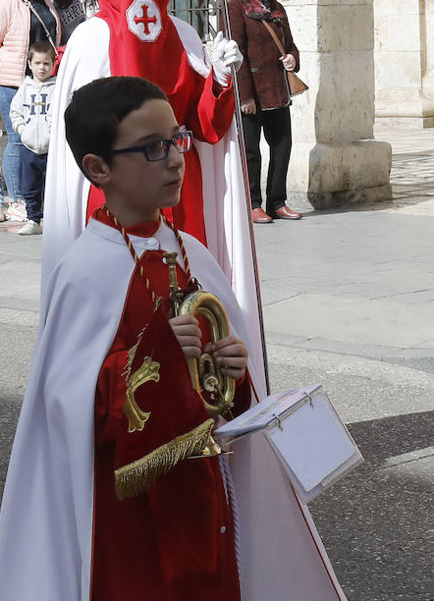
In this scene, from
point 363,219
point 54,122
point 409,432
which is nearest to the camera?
point 54,122

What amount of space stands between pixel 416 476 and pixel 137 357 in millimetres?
3168

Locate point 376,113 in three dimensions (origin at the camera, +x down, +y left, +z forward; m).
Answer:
(-2.09, -1.78, 19.54)

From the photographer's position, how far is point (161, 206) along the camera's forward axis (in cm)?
306

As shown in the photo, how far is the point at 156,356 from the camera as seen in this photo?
2.91 meters

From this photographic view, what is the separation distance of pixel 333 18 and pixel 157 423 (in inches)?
393

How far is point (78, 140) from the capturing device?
3041 mm

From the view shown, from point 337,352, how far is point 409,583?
10.6 ft

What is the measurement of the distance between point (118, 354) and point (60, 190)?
229 centimetres

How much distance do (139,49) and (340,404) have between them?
2152 mm

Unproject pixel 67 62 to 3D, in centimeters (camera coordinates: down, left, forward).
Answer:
(-75, 47, 549)

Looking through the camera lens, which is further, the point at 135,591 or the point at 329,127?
the point at 329,127

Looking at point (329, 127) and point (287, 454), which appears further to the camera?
point (329, 127)

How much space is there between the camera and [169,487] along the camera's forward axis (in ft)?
9.80

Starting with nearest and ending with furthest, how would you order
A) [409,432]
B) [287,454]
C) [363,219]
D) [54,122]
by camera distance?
[287,454]
[54,122]
[409,432]
[363,219]

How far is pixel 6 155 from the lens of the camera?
12.7 m

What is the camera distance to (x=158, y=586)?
9.86ft

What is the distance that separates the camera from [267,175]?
1267 centimetres

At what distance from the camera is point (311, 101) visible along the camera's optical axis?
41.2ft

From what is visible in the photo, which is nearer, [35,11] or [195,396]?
[195,396]

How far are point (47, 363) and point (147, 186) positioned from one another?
0.36 metres

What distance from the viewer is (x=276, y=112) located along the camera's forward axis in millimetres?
12023

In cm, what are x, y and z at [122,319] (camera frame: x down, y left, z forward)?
(3, 16, 298)
